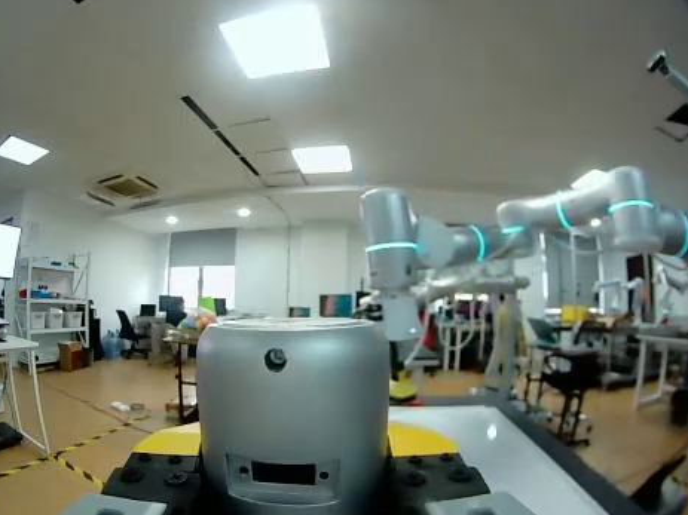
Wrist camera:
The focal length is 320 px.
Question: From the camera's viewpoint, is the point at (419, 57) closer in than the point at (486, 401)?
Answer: no

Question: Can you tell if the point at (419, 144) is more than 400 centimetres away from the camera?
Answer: no

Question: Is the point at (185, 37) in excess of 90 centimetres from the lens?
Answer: yes

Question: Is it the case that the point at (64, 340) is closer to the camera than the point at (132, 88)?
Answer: no

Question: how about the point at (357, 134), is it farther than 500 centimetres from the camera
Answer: no

